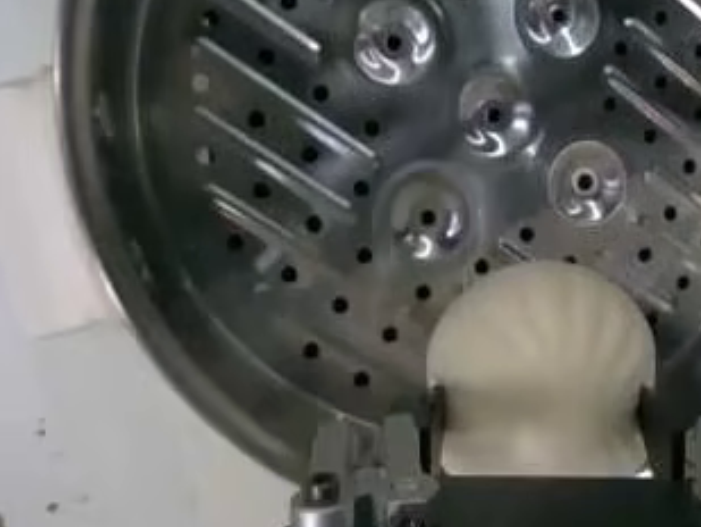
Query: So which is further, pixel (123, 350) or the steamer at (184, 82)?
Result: pixel (123, 350)
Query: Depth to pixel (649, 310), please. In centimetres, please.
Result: approximately 33.4cm
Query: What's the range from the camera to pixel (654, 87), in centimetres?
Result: approximately 31.6cm
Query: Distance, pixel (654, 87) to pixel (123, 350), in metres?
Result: approximately 0.332m
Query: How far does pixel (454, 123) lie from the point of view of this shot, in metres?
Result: approximately 0.312m
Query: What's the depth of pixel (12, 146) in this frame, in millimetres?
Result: approximately 257mm
